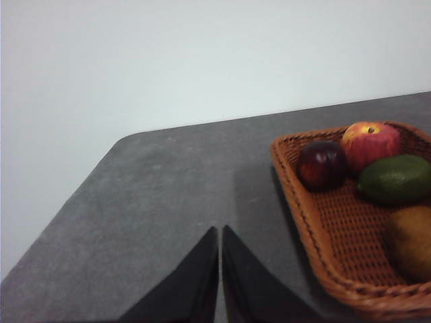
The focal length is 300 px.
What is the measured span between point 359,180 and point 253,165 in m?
0.19

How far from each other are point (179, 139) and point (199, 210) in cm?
29.9

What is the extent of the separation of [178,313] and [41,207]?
0.90 m

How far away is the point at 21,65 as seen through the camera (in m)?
0.68

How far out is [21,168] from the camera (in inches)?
30.89

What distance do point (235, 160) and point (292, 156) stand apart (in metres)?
0.13

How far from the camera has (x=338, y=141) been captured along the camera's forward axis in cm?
43.6

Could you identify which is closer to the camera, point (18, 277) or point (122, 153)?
point (18, 277)

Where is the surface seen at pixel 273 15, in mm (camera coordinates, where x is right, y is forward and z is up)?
(111, 650, 310)

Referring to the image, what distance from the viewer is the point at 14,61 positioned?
679 millimetres

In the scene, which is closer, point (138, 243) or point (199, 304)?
point (199, 304)

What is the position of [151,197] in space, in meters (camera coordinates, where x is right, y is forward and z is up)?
(-0.106, 0.471, -0.055)

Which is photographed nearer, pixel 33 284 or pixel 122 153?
pixel 33 284

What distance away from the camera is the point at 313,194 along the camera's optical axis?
0.40 meters

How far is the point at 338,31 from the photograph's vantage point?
66.6 cm

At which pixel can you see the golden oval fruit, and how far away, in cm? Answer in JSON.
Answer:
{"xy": [410, 241], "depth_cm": 25.0}

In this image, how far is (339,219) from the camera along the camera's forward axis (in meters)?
0.35

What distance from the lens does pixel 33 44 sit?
0.67m
